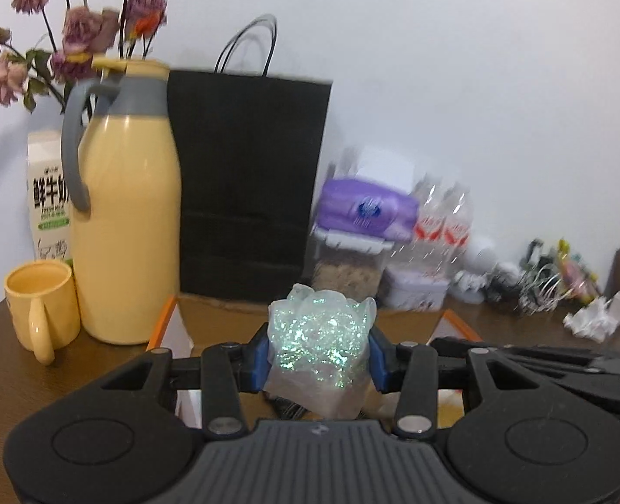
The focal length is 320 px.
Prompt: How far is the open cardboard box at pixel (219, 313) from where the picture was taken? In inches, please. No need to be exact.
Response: 13 inches

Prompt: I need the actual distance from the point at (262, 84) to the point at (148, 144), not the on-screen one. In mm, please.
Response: 184 millimeters

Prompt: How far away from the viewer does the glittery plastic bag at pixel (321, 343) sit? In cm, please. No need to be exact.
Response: 13 centimeters

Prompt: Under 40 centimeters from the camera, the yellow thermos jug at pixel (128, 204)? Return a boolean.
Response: True

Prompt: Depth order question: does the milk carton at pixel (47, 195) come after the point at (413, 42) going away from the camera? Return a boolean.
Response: False

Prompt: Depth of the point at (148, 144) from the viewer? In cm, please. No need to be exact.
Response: 29 centimeters

